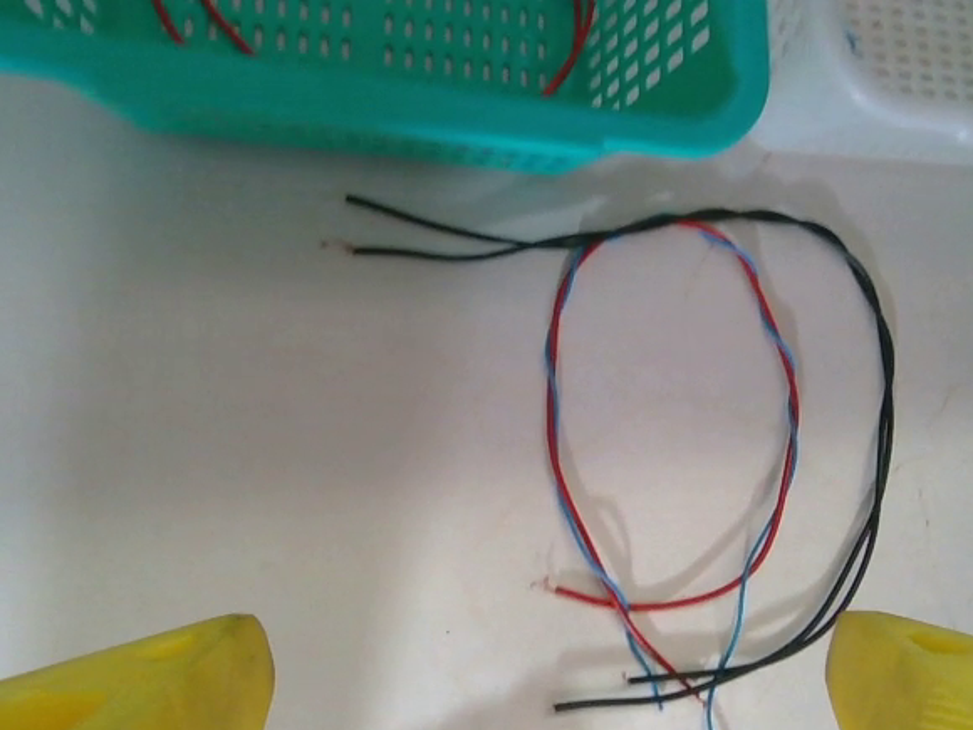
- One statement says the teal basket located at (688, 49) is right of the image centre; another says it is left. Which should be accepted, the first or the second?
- The first.
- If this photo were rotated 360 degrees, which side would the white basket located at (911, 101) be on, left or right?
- Right.
